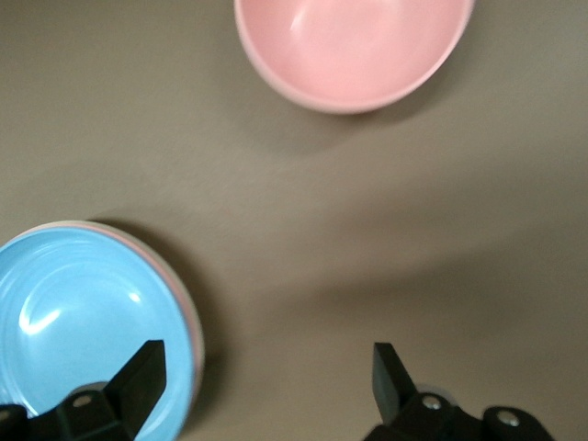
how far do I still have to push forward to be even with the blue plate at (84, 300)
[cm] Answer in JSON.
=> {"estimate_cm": 12.6}
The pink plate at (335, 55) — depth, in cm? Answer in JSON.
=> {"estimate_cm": 24.6}
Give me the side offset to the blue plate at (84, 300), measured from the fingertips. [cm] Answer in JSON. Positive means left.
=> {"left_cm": 16.2}
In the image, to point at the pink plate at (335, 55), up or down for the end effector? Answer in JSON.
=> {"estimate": "up"}
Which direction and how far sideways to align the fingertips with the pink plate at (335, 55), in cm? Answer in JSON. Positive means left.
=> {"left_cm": -3.9}
